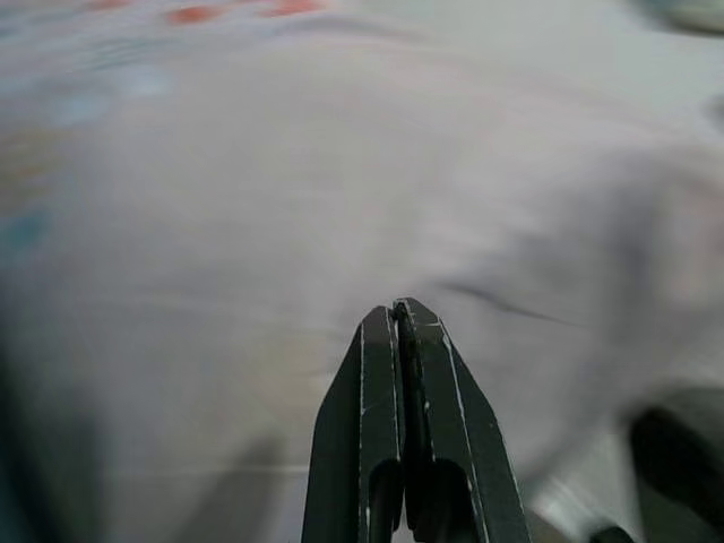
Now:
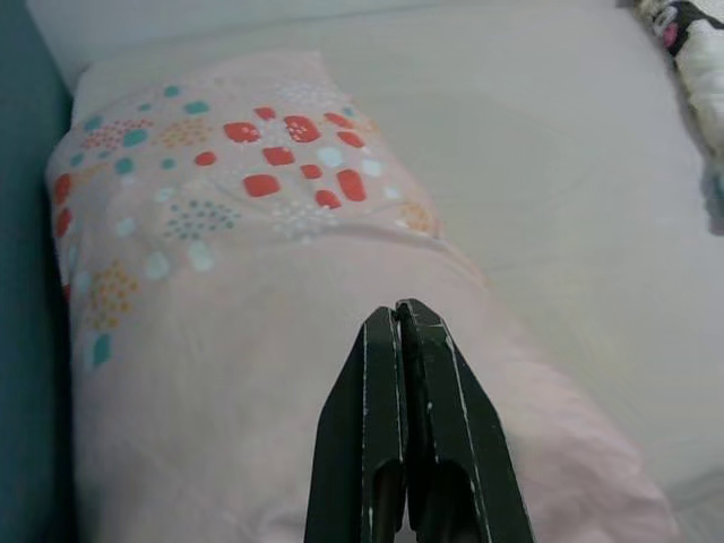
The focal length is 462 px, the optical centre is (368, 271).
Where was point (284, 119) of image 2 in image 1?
out of view
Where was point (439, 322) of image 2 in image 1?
on the gripper
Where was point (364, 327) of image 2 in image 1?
on the gripper
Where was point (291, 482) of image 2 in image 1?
[406, 271]
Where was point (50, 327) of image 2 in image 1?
out of view
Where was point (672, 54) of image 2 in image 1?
out of view
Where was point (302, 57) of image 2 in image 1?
out of view
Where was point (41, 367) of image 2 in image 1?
out of view
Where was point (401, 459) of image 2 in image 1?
on the gripper
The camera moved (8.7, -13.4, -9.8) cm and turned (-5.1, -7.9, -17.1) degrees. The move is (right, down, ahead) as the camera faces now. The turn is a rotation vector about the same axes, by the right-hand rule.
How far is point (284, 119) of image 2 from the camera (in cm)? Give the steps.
Match in image 1: out of view, so can't triangulate
Depth by eye ≈ 46.7 cm
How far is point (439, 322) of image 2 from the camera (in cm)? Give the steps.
Match in image 1: it moves with the camera, so can't triangulate
Depth by eye ≈ 9.0 cm
